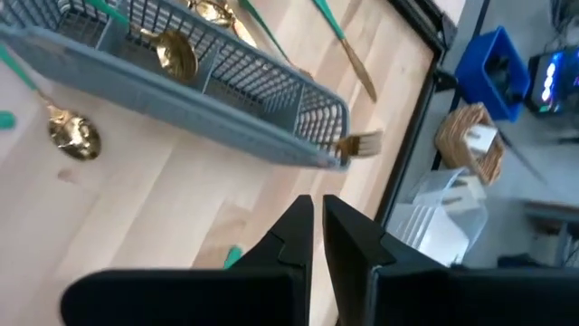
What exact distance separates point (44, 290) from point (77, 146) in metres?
0.163

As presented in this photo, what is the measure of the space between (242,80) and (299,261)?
361 millimetres

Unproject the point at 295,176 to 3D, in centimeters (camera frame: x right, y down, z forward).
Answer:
(1.1, 2.3, 48.4)

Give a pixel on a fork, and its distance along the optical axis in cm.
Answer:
(361,142), 32.9 cm

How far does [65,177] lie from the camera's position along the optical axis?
0.333m

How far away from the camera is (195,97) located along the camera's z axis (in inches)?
8.31

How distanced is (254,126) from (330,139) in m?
0.146

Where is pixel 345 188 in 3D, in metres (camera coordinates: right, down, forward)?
(0.102, 0.048, 0.535)

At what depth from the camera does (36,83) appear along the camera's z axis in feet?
1.049

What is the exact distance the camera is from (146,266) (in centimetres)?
37.4

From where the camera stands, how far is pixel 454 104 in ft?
6.970

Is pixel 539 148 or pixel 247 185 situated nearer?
pixel 247 185

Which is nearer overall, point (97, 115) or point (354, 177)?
point (97, 115)

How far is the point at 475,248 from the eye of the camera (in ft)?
7.616

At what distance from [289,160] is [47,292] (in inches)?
12.25

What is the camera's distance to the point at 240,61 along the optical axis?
1.116 ft

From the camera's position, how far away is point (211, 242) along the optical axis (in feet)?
1.365
